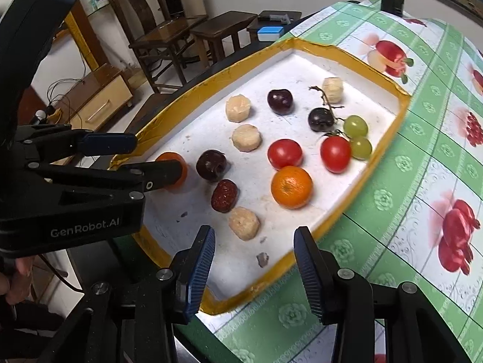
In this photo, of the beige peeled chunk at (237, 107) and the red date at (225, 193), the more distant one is the beige peeled chunk.
